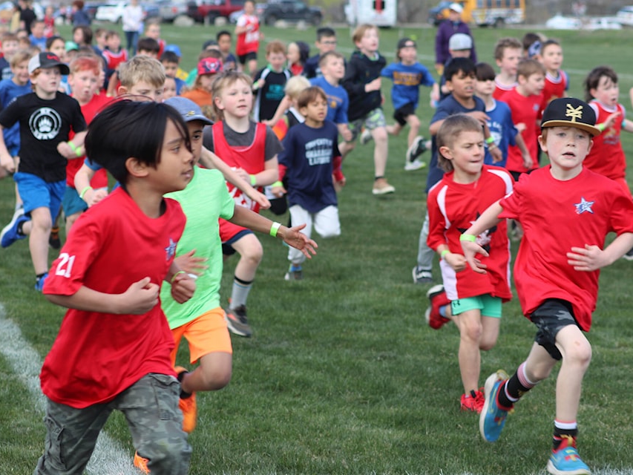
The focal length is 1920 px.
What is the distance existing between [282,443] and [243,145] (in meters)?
4.84

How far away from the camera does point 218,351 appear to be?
9644mm

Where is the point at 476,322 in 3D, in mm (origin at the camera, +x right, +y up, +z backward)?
(968, -513, -11618)

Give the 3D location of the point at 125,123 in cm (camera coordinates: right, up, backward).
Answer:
(-70, 41, -701)

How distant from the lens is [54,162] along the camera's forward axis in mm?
16563

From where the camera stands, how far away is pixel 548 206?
31.8 ft

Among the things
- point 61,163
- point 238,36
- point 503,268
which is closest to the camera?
point 503,268

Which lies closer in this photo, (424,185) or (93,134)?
(93,134)

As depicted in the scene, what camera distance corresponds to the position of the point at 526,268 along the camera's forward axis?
9.93m

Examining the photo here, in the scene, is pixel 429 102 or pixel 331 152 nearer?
pixel 331 152

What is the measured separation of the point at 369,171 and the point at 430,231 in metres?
19.0

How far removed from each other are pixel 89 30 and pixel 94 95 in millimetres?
17062

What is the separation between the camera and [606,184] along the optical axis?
9.68m

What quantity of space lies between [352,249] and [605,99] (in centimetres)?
374

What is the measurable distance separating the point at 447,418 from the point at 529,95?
906cm

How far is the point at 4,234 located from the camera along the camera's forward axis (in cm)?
1838

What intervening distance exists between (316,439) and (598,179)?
211 centimetres

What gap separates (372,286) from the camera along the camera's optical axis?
17.9 meters

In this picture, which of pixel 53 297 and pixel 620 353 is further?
pixel 620 353

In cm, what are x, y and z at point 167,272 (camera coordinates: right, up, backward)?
(-59, -14, -757)

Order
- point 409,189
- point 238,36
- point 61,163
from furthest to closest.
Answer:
point 238,36 → point 409,189 → point 61,163

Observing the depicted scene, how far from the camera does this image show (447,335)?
48.8 feet

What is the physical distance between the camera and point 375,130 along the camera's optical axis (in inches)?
1039
